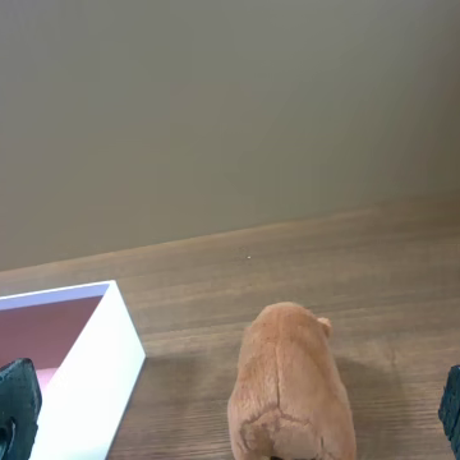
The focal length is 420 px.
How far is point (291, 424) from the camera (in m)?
0.242
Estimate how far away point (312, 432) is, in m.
0.240
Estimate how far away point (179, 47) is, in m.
0.527
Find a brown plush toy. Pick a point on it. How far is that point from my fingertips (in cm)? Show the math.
Where the fingertips would meet: pixel (247, 380), depth ≈ 9.5 cm
Brown plush toy: pixel (290, 410), depth ≈ 24.3 cm
Forward = object depth − fingertip depth = 24.3 − 9.5 = 14.8 cm
Right of the fingertips ≈ 2.5 cm
Down from the fingertips ≈ 7.2 cm
Distance = √(forward² + right² + down²) = √(14.8² + 2.5² + 7.2²) = 16.6 cm
